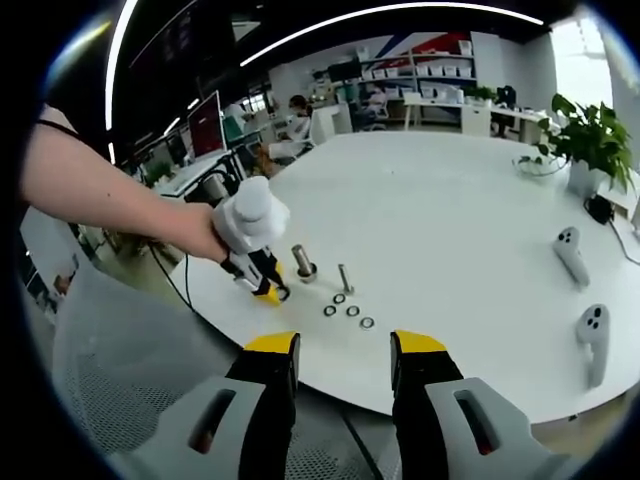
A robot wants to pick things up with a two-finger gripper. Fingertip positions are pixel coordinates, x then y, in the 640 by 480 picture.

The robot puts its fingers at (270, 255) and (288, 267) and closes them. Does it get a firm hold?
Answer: No

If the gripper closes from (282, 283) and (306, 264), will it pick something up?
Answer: No

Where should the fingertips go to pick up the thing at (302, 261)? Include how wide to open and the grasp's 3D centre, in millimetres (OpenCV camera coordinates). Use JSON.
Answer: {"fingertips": [[290, 270], [313, 252]], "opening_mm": 49, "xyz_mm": [-54, 33, 341]}

